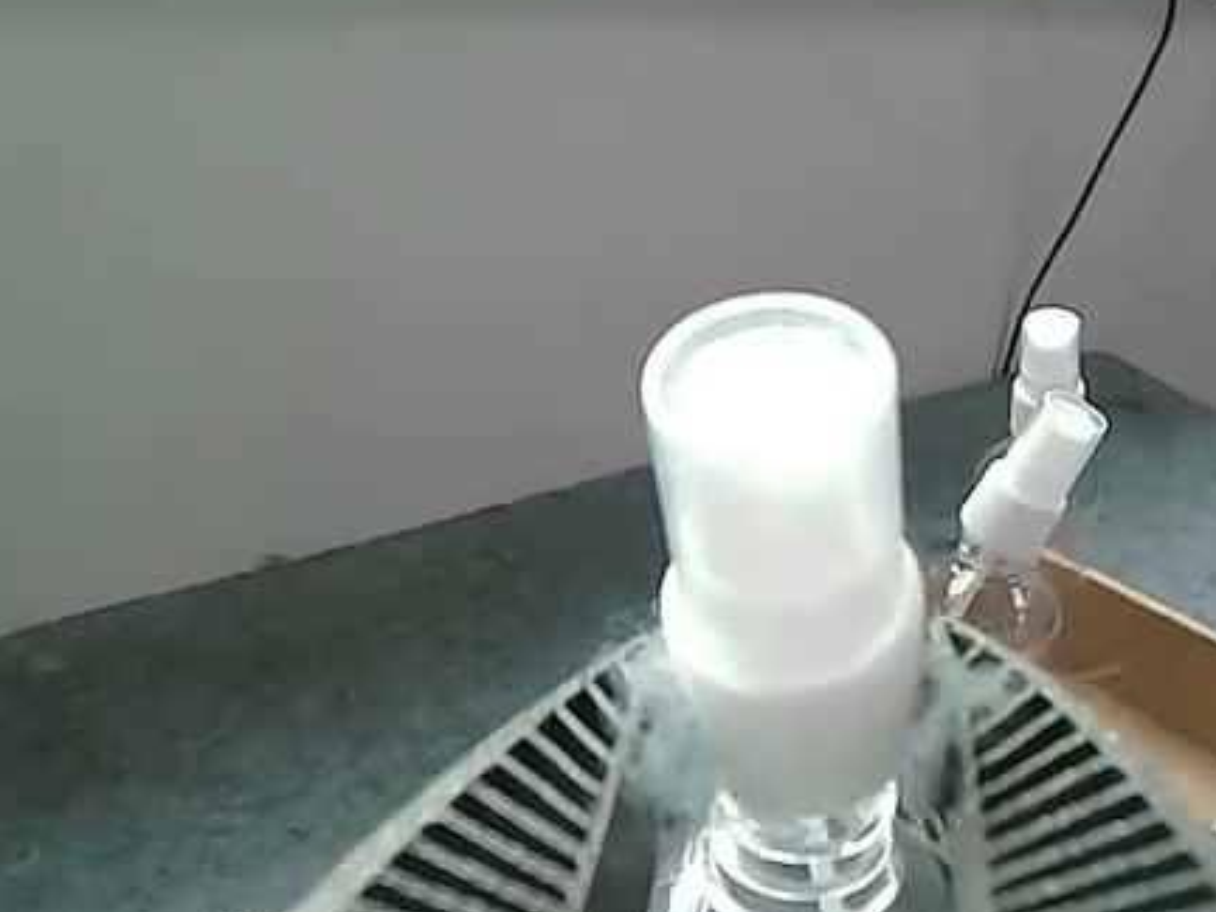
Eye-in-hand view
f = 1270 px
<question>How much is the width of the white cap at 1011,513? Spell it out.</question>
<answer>two centimetres</answer>
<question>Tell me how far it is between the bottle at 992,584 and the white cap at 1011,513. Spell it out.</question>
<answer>three centimetres</answer>
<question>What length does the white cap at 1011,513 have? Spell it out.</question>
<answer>six centimetres</answer>
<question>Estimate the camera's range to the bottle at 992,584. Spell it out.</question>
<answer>forty-two centimetres</answer>
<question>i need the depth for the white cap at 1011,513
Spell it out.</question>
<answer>forty-one centimetres</answer>
